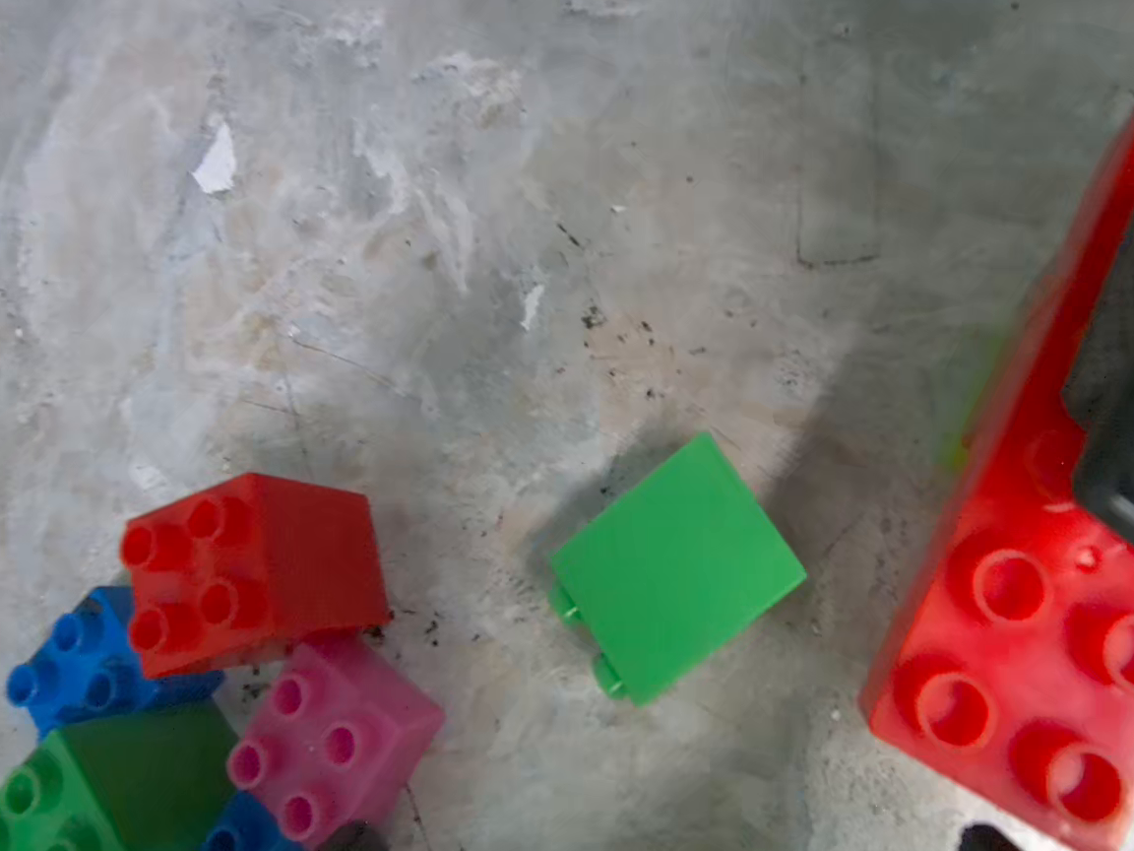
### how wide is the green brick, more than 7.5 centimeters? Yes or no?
No.

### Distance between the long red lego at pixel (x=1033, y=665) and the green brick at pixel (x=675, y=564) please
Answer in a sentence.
They're about 5.8 centimeters apart.

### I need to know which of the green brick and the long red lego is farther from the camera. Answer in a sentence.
I'd go with the green brick.

